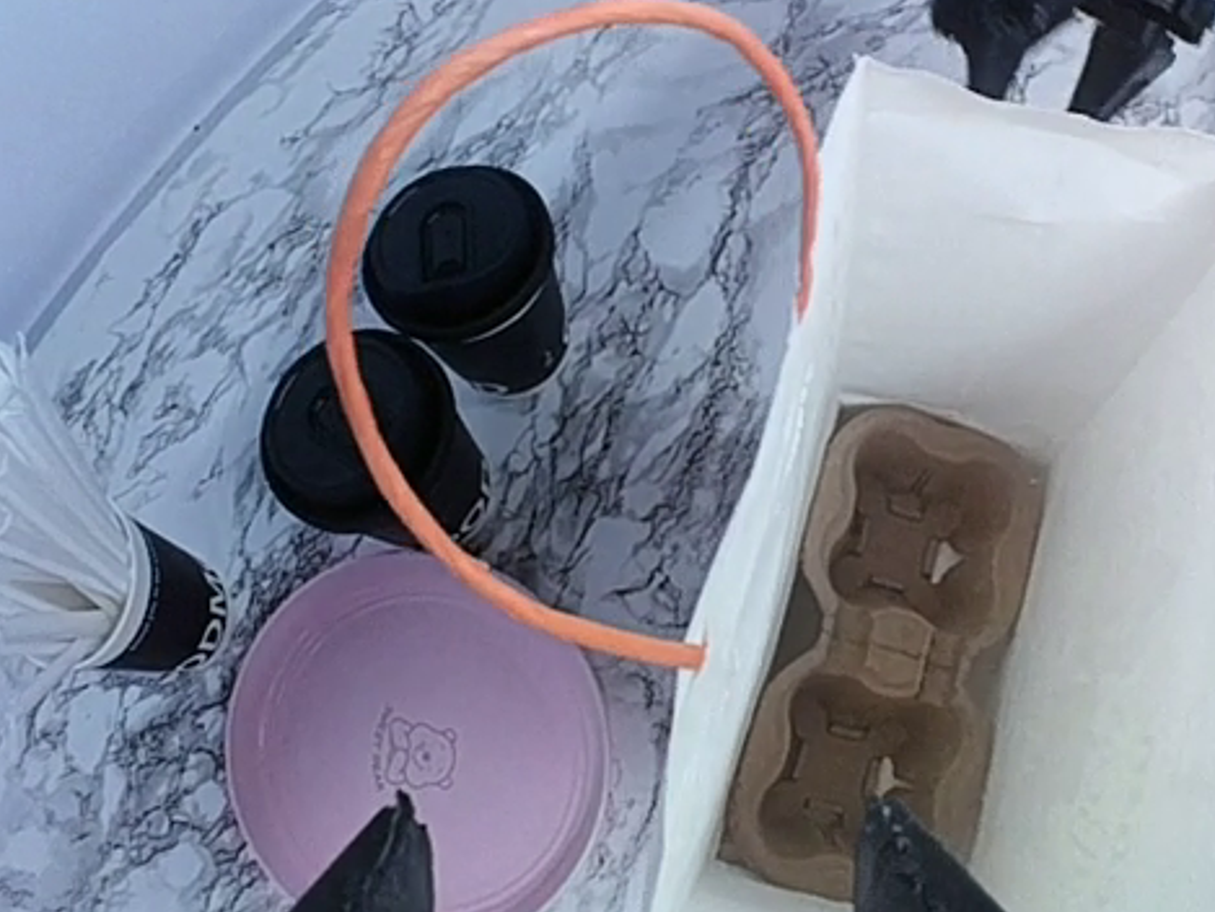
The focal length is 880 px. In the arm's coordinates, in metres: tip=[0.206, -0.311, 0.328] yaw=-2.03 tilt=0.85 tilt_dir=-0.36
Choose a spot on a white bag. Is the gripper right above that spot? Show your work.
White bag: pixel (1073, 286)
Where the gripper would land: (722, 777)
Error right in the image ≈ 0.125 m
Error up in the image ≈ 0.141 m
Image right, in the arm's axes = (cos(yaw), sin(yaw)) = (cos(-2.03), sin(-2.03)) = (-0.443, -0.896)
Image up, in the arm's axes = (-sin(yaw), cos(yaw)) = (0.896, -0.443)
Move = error right × image right + error up × image up = 0.125 × (-0.443, -0.896) + 0.141 × (0.896, -0.443) = (0.071, -0.174) m
New position = tip + move = (0.206, -0.311) + (0.071, -0.174) = (0.277, -0.485) m
Distance to move = √(0.071² + (-0.174)²) = 0.188 m
Lined up (within 0.02 m)? 0.188 ≥ 0.02, so no
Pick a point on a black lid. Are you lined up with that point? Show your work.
Black lid: pixel (457, 257)
Where the gripper would land: (722, 777)
Error right in the image ≈ -0.099 m
Error up in the image ≈ 0.214 m
Image right, in the arm's axes = (cos(yaw), sin(yaw)) = (cos(-2.03), sin(-2.03)) = (-0.443, -0.896)
Image up, in the arm's axes = (-sin(yaw), cos(yaw)) = (0.896, -0.443)
Move = error right × image right + error up × image up = -0.099 × (-0.443, -0.896) + 0.214 × (0.896, -0.443) = (0.236, -0.006) m
New position = tip + move = (0.206, -0.311) + (0.236, -0.006) = (0.442, -0.317) m
Distance to move = √(0.236² + (-0.006)²) = 0.236 m
Lined up (within 0.02 m)? 0.236 ≥ 0.02, so no
